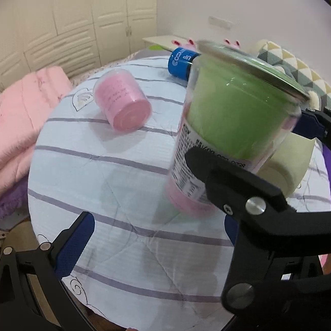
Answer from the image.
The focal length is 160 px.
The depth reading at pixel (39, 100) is 54 cm.
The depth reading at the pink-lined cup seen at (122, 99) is 16 cm.
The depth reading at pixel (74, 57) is 116 cm.
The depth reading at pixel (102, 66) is 147 cm.
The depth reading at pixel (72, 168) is 17 cm.
